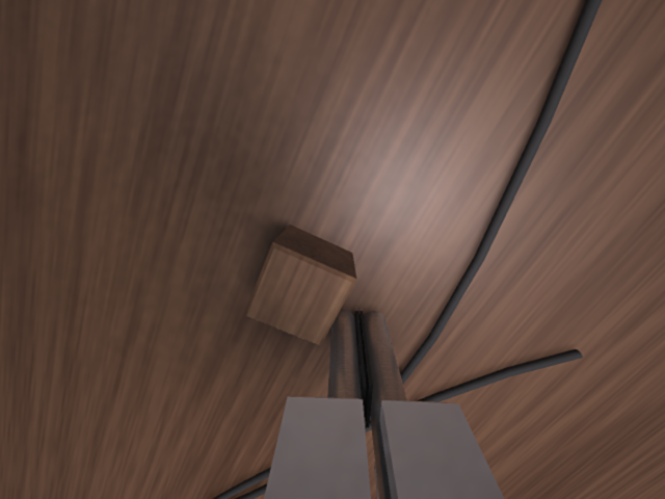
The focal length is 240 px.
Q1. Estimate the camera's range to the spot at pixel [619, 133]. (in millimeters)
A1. It's about 92 millimeters away.

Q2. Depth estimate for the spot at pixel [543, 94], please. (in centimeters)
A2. About 8.8 centimeters from the camera.

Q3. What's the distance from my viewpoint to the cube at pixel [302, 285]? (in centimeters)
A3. Its depth is about 8.1 centimeters.

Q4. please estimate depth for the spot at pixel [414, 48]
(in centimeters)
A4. Close to 8.5 centimeters.

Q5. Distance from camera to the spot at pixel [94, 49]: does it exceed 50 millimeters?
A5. Yes

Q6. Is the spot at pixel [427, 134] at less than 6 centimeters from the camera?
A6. No

